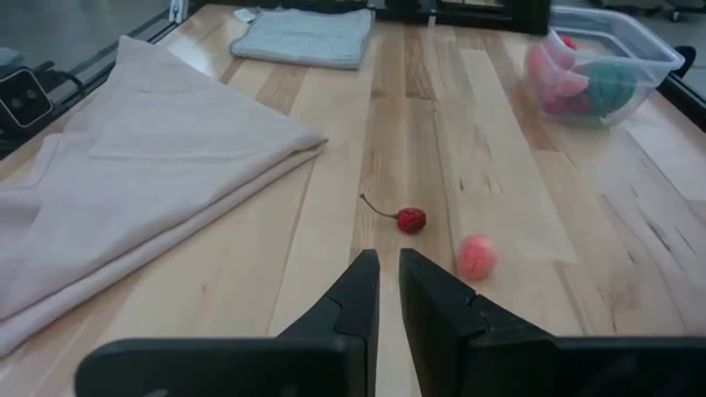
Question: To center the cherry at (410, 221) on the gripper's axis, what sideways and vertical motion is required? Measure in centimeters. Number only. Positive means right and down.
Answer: 3.2, 5.6

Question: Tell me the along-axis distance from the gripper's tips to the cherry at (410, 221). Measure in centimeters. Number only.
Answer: 15.6

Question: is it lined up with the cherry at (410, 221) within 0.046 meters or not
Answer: no

